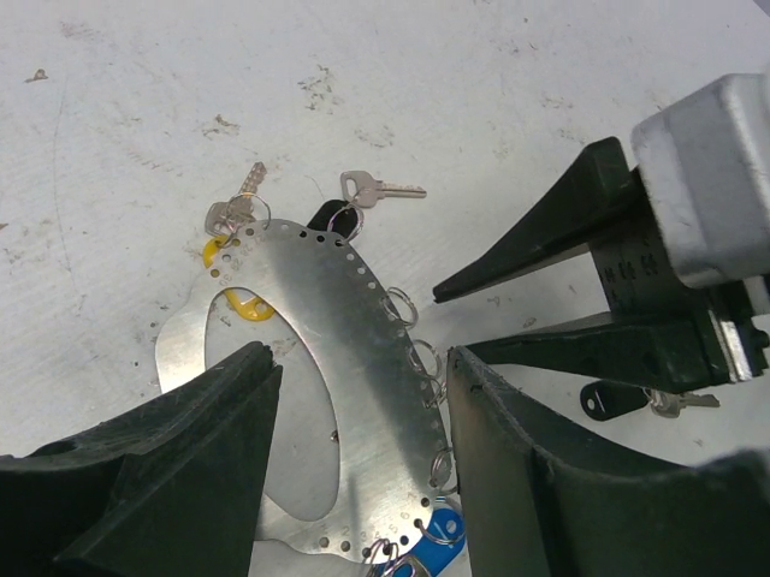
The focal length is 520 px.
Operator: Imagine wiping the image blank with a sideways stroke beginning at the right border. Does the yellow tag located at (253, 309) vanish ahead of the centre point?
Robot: No.
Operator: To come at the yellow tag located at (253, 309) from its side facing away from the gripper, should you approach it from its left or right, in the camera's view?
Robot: Left.
